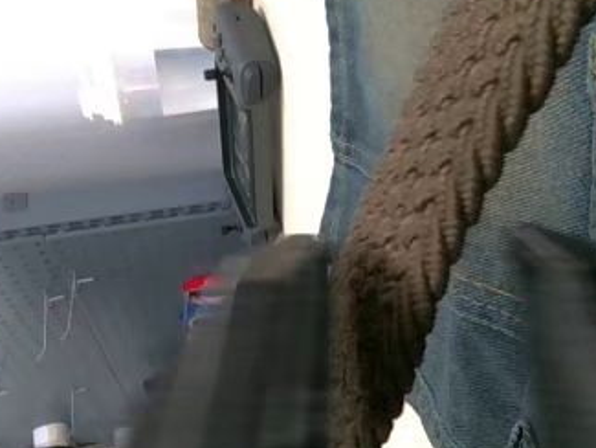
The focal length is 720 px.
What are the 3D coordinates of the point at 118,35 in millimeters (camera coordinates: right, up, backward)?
(-204, 215, -845)

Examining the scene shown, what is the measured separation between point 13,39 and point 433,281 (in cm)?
83.7

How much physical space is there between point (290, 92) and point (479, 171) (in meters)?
0.445

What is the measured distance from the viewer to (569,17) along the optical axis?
78 millimetres

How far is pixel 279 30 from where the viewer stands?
517 mm

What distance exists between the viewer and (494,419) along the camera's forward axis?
211 millimetres

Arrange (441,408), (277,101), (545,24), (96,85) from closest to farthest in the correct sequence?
(545,24)
(441,408)
(277,101)
(96,85)

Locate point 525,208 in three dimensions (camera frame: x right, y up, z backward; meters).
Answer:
(0.057, 0.004, -0.174)

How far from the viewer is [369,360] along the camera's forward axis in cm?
9.3

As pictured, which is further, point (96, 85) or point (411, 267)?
point (96, 85)

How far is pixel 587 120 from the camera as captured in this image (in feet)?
0.472

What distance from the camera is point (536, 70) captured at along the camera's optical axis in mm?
81

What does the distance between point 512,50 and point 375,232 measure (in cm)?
3.0

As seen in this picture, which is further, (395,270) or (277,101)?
(277,101)

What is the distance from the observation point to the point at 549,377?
0.074 m

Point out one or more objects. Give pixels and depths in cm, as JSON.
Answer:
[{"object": "brown strap", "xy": [494, 107], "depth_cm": 8.3}]

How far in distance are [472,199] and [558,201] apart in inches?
3.29

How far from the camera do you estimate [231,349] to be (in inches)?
2.73
